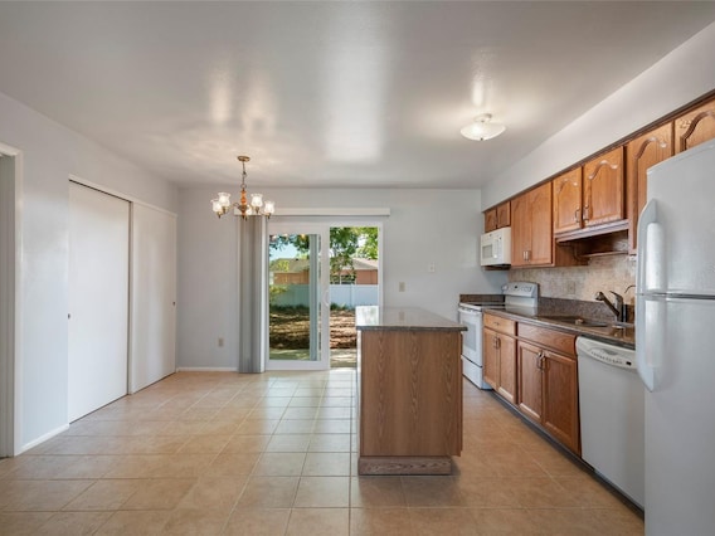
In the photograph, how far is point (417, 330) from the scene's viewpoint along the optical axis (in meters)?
2.25

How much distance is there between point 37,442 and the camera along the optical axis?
254cm

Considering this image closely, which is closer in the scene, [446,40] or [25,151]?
[446,40]

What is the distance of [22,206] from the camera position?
2.41 metres

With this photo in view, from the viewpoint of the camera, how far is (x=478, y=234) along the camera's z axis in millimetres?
4773

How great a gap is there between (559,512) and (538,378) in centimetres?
102

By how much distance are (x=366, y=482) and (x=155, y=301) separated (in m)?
3.20

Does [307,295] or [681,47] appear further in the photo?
[307,295]

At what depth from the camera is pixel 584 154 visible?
8.62 feet

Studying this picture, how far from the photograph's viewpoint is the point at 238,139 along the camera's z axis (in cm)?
300

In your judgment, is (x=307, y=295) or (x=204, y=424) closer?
(x=204, y=424)

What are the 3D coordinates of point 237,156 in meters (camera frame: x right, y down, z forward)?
(-1.15, -1.06, 3.44)

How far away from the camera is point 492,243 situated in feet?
14.1

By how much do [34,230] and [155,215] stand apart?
163cm

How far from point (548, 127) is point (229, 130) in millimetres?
2472

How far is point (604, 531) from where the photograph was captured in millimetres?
1778

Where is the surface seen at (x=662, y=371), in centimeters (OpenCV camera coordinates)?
(110, 37, 133)

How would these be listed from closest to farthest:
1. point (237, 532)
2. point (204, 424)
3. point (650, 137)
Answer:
point (237, 532) < point (650, 137) < point (204, 424)

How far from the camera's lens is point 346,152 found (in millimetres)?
3356

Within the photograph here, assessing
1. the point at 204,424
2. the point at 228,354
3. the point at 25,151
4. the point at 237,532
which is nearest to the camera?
the point at 237,532

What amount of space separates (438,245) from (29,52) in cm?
409

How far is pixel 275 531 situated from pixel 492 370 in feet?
8.48

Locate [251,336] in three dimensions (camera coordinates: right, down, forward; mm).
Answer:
(-1341, 863, 4539)
